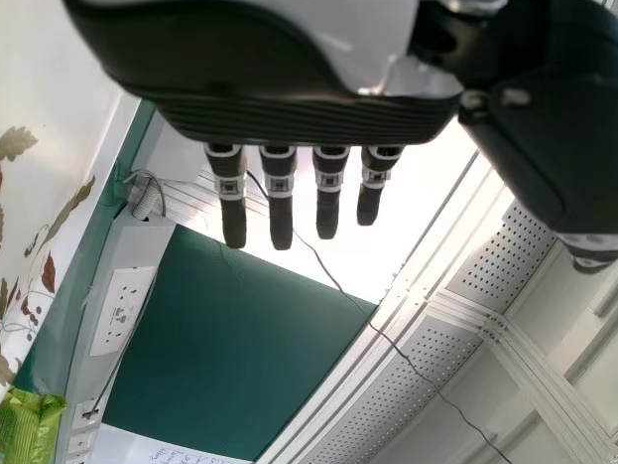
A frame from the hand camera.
The spot at (131, 241) is how far from the brown packet located at (384, 290), in inches? Answer in JSON.
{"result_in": null}
At which pixel can you see a packet, and how far away, in inches? Answer in JSON.
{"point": [27, 431], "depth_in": 7.5}
How far away does the spot at (25, 383) sit from the point where this was shot, in inches? Answer in JSON.
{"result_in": 21.5}
